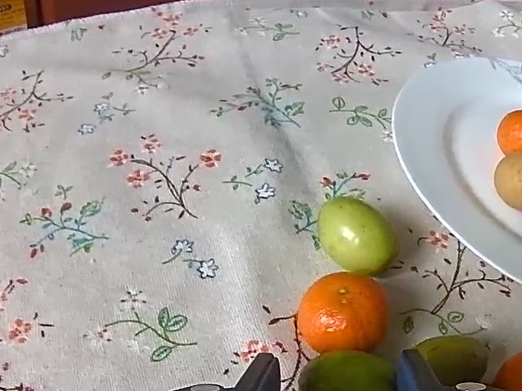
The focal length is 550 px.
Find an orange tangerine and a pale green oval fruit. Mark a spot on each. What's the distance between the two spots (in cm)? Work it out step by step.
Orange tangerine: pixel (342, 310), depth ≈ 18.6 cm
Pale green oval fruit: pixel (358, 236), depth ≈ 21.3 cm
Difference in the image plane ≈ 2.6 cm
Depth difference = 21.3 − 18.6 = 2.7 cm
Total distance = √(difference in the image plane² + depth difference²) = √(2.6² + 2.7²) = 3.7 cm
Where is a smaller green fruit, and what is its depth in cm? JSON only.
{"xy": [452, 358], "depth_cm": 18.2}
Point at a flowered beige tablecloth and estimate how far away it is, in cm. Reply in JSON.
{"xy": [64, 197], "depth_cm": 22.6}
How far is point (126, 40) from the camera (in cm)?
31.0
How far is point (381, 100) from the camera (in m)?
0.314
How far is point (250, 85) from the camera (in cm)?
30.2
